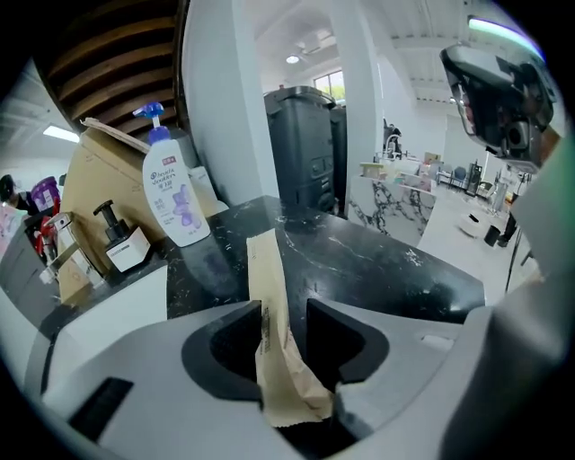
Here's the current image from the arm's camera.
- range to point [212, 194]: 853 millimeters
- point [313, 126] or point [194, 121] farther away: point [194, 121]
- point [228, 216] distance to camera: 319 millimeters
